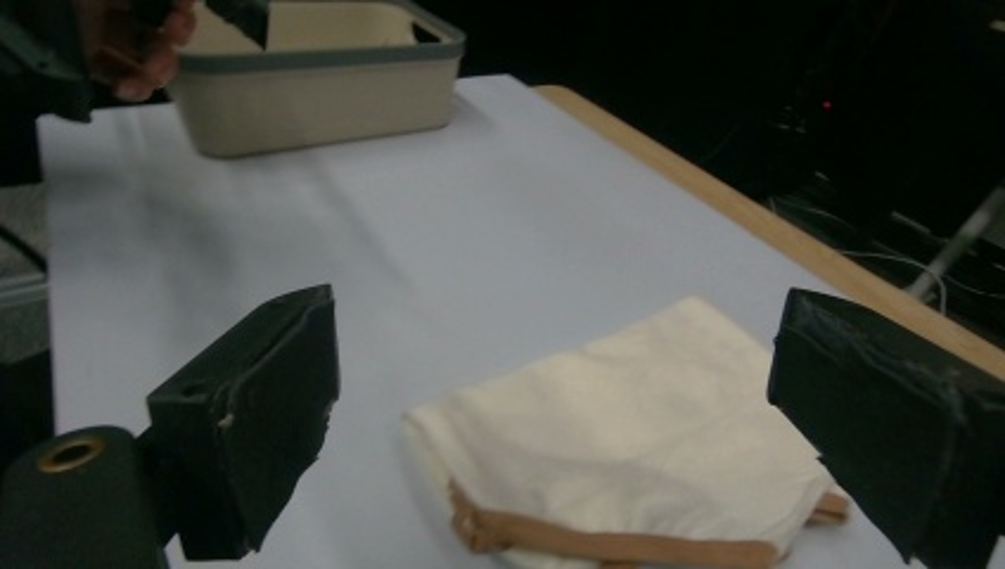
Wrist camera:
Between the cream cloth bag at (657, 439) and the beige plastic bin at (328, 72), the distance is 15 inches.
